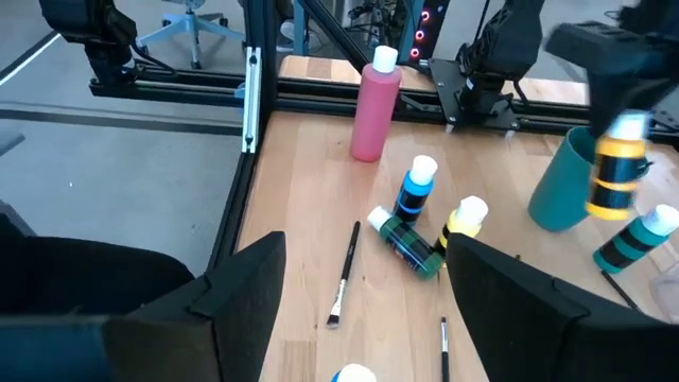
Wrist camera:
Input: Given a maximum fingertip travel of 20 centimeters, is the pink bottle at (380,75) out of reach of the gripper? Reply YES or NO.
Output: YES.
Input: left or right: gripper position relative to the blue bottle at (418,180) in the image?
Output: Left.
Input: In the picture, does the path from the blue bottle at (418,180) to the pink bottle at (380,75) go down or up?
Output: Up.
